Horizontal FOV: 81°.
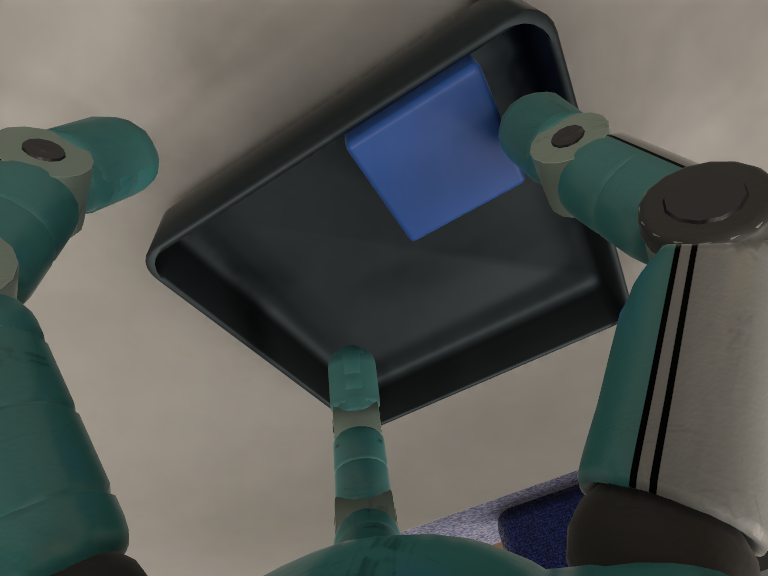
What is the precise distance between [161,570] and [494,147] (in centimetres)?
45.3

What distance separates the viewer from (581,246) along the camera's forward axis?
0.195 meters

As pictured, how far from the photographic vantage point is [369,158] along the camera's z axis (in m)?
0.124

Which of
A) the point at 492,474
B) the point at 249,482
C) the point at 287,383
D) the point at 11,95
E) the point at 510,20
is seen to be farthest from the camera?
the point at 492,474

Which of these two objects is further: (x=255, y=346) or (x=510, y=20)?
(x=255, y=346)

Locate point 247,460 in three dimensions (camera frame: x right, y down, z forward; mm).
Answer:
(-87, 110, 289)

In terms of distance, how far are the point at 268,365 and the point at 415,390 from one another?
0.248ft

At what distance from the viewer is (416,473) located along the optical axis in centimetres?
33.1

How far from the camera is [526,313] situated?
0.219m

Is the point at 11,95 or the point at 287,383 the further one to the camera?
the point at 287,383

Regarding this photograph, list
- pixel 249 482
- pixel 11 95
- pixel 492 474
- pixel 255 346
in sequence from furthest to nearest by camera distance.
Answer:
1. pixel 492 474
2. pixel 249 482
3. pixel 255 346
4. pixel 11 95

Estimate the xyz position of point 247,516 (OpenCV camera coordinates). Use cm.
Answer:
(-10.4, 17.4, 34.4)

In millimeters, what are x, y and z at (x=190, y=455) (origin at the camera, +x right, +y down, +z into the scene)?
(-119, 103, 277)

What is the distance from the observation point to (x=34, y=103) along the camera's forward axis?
0.135 metres

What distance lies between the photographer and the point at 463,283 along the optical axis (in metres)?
0.202

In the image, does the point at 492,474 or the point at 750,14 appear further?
the point at 492,474

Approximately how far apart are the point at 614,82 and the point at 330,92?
0.315 feet

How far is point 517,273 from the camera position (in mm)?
202

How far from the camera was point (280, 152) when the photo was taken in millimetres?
135

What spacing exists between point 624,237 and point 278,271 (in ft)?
0.444

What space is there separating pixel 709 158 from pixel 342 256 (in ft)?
0.494

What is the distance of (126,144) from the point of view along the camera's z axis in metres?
0.100

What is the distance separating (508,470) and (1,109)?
356mm
